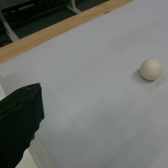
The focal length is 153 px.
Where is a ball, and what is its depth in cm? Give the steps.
Position in the image: (150, 69)
Endpoints: (139, 70), (162, 70)
Span in pixels = 162 - 139 = 23 px
Actual span ≈ 4.0 cm
Distance from the camera = focal length × actual span / span in pixels = 153 × 4.0 / 23 = 26.6 cm
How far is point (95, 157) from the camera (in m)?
0.21
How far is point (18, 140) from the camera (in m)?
0.07
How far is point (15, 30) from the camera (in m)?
1.66
